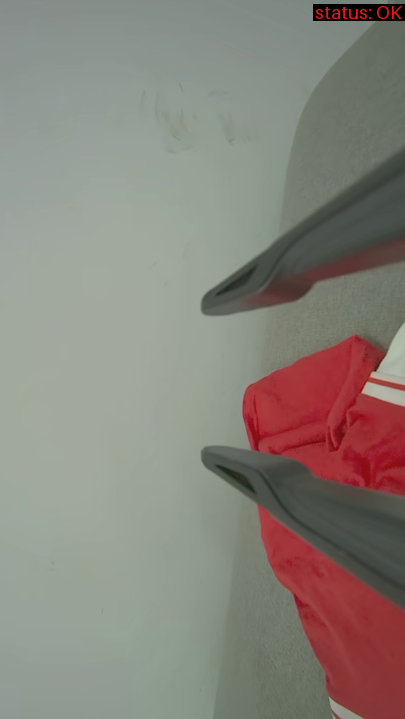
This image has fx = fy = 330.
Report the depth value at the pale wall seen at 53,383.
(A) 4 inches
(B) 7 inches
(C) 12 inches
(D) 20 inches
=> (D)
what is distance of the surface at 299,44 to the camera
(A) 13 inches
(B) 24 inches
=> (B)
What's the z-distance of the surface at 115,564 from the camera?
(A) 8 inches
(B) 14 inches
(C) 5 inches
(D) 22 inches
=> (D)
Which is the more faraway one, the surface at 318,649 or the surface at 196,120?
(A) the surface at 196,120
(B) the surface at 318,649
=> (A)
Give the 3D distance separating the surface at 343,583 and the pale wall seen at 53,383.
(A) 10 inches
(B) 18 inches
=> (B)
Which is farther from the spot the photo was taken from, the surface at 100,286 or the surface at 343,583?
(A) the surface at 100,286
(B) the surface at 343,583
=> (A)
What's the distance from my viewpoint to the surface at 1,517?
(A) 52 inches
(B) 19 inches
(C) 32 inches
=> (B)
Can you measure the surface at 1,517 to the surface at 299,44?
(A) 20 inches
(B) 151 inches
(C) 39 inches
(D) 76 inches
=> (C)
